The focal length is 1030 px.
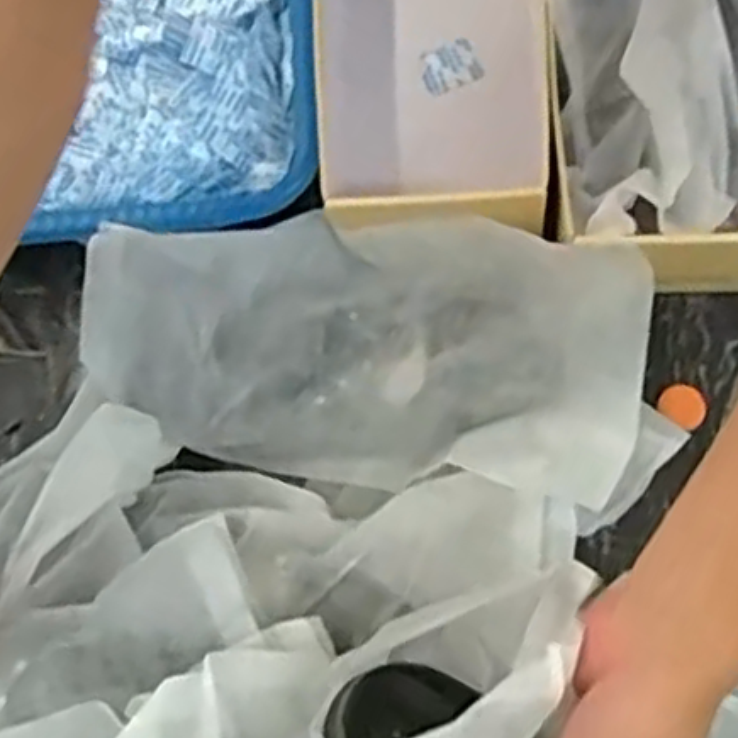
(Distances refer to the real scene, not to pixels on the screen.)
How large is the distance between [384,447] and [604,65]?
0.776 ft

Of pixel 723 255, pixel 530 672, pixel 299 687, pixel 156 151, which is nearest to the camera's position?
pixel 530 672

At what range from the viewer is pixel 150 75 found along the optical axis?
61.9 cm

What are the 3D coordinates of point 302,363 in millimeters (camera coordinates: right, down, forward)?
(-35, -3, 561)

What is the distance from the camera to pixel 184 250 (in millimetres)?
533

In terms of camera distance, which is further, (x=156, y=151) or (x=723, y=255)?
(x=156, y=151)

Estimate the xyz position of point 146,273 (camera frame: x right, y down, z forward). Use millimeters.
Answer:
(-111, -48, 523)

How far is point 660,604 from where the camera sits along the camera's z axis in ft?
1.265

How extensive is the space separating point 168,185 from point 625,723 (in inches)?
14.80

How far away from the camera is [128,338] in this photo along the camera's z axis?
0.543 metres

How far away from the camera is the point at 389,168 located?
0.638m

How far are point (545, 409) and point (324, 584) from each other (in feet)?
0.486

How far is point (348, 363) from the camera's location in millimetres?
562

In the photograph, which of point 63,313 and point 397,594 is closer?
point 397,594

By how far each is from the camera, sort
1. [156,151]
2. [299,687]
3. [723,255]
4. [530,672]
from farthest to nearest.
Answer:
1. [156,151]
2. [723,255]
3. [299,687]
4. [530,672]

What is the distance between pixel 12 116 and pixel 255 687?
0.261 m

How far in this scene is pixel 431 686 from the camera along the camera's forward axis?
0.454m

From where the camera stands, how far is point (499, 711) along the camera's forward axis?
411 millimetres

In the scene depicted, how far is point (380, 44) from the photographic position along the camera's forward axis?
2.151 feet

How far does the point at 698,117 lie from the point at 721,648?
26.5 centimetres

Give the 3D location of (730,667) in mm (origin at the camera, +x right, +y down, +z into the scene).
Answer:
(131, 108, 371)

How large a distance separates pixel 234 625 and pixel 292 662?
0.031 m

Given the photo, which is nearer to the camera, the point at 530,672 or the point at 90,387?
the point at 530,672
